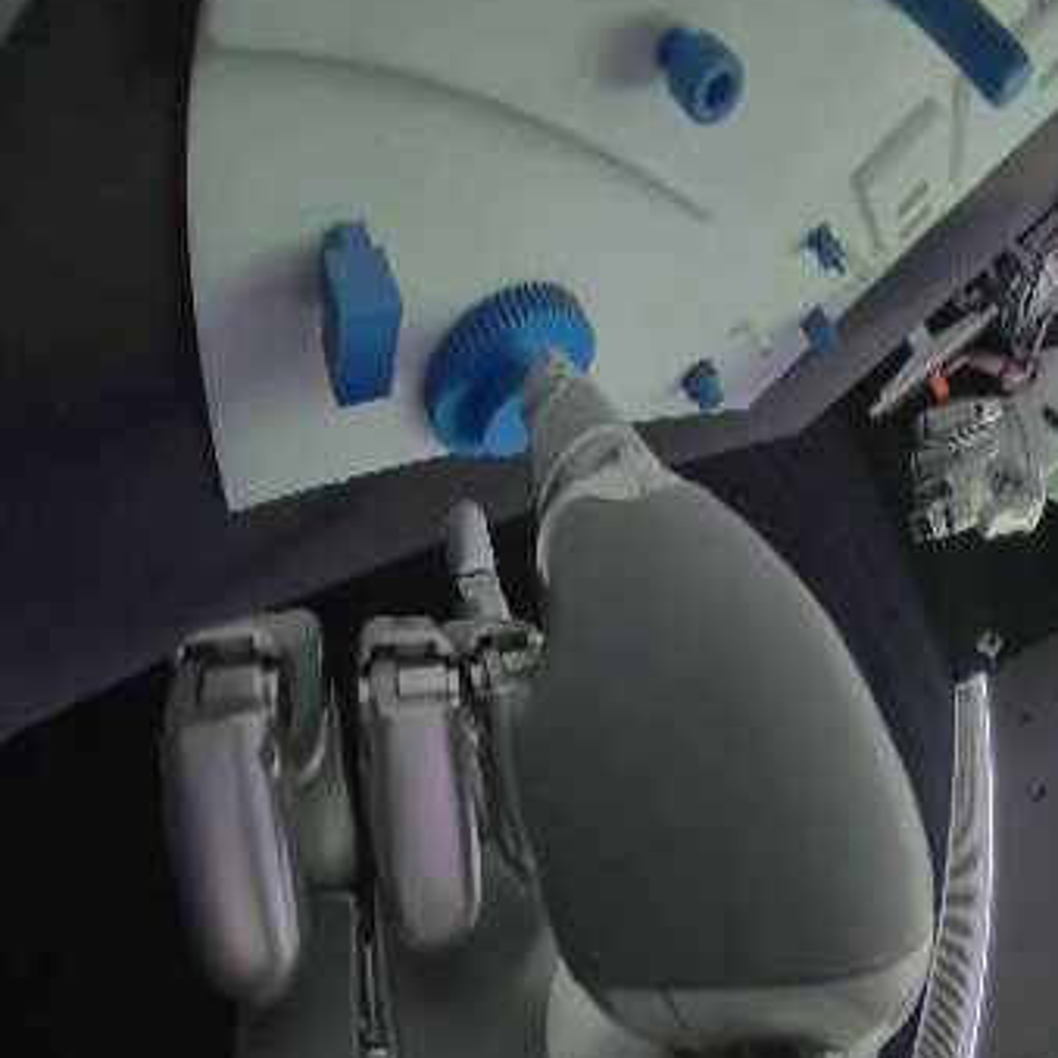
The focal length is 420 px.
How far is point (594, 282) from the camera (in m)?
0.130
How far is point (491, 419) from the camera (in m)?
0.126
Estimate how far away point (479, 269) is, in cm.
10.0
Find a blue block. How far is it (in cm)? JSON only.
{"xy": [357, 310], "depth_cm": 6.3}
